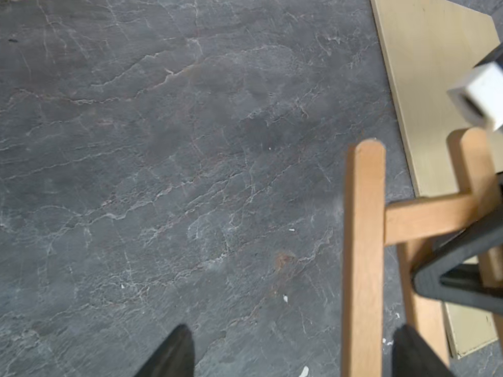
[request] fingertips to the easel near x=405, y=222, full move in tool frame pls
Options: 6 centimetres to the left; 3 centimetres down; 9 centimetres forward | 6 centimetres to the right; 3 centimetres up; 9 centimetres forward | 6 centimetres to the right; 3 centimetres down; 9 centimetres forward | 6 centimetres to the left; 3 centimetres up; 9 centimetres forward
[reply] 6 centimetres to the right; 3 centimetres down; 9 centimetres forward
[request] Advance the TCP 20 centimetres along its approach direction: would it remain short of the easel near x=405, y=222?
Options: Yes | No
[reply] No
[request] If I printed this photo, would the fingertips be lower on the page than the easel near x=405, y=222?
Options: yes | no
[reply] yes
